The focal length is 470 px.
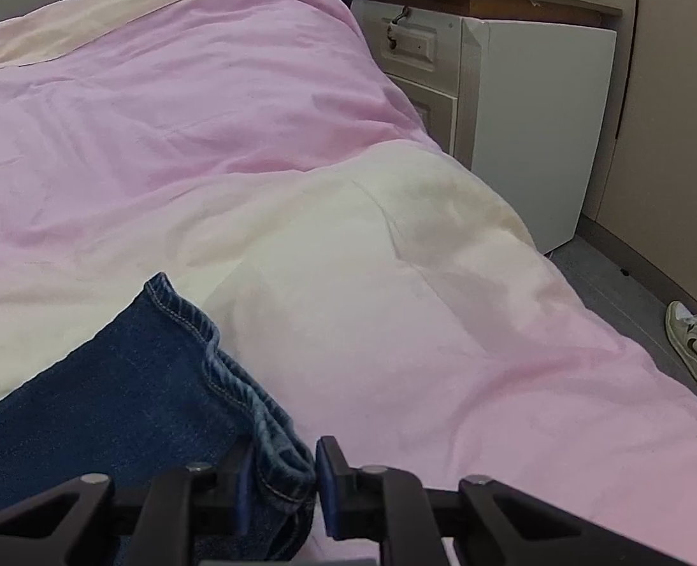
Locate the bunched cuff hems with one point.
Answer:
[276, 452]

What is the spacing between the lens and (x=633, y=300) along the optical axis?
1.26 m

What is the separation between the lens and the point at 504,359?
26.8 centimetres

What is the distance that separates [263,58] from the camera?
457 mm

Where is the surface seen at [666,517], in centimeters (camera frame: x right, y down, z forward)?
(17.1, 11.4, 18.5)

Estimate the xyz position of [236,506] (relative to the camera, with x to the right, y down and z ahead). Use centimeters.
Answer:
(-2.2, 4.5, 8.6)

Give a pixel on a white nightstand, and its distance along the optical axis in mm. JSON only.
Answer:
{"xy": [505, 96], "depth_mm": 896}

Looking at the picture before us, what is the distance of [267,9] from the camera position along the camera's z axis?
514 mm

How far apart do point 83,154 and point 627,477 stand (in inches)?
19.42

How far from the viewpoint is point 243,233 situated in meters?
0.33

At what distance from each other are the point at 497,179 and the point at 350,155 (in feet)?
2.29

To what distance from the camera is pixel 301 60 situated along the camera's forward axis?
0.46 metres

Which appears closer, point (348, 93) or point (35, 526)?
point (35, 526)

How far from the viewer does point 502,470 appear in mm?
213

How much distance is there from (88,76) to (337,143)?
0.31 m

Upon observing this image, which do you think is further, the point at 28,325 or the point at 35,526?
the point at 28,325

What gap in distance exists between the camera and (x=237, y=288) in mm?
286

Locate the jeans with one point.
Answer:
(142, 408)

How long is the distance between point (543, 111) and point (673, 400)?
35.98 inches

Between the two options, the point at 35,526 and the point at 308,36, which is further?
the point at 308,36
